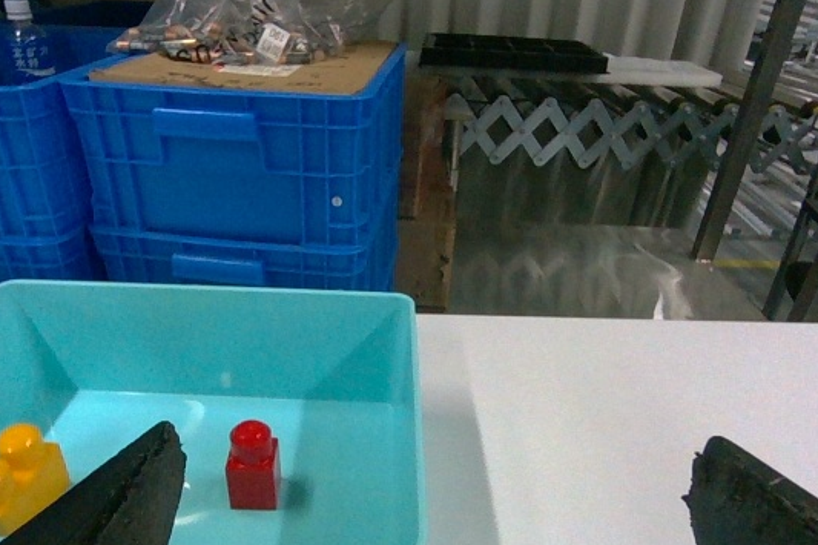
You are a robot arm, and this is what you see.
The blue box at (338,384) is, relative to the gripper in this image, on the left.
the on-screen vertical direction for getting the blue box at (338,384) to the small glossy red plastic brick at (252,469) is down
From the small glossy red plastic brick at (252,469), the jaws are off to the right as seen in the photo.
